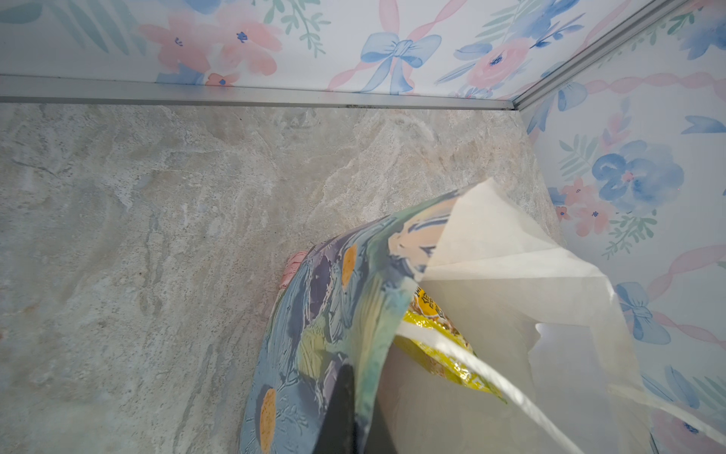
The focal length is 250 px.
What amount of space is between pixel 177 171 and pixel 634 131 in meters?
0.886

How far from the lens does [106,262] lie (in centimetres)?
24.7

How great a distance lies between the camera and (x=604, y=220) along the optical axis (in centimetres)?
64.2

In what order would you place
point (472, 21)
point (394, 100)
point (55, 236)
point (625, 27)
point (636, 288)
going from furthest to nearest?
1. point (636, 288)
2. point (625, 27)
3. point (394, 100)
4. point (472, 21)
5. point (55, 236)

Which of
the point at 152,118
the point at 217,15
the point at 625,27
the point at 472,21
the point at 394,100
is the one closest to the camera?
the point at 217,15

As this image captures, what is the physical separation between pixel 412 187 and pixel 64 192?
43.7 centimetres

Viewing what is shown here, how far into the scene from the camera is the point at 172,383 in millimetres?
250

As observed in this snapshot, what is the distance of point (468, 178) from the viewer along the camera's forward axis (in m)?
0.534

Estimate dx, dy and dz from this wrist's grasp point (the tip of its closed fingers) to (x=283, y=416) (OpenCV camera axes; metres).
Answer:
(-0.043, 0.051, 0.058)

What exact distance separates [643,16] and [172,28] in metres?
0.845

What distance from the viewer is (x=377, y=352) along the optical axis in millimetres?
77

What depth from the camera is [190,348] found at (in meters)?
0.263

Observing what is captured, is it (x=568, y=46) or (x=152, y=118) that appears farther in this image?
(x=568, y=46)

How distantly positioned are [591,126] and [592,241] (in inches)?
10.78

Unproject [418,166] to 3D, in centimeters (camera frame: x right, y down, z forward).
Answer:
(11.3, -11.5, 47.3)

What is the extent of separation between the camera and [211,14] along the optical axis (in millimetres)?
267

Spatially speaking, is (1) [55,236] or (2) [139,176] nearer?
(1) [55,236]

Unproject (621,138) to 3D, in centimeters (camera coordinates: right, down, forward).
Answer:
(61.2, -20.6, 58.9)

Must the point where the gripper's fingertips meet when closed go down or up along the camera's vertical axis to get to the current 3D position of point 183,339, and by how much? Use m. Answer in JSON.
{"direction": "down", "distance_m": 0.052}

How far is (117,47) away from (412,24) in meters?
0.359

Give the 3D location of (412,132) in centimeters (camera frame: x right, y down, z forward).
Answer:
(10.5, -17.8, 48.4)

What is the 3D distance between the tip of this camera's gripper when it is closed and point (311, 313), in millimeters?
59

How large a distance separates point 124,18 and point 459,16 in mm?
418

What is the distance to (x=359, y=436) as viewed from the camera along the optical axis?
0.218 ft

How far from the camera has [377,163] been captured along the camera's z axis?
0.429 meters

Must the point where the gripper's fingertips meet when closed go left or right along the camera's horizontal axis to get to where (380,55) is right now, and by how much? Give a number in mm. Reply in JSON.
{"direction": "right", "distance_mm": 38}

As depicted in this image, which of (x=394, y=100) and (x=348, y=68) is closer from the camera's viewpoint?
(x=348, y=68)
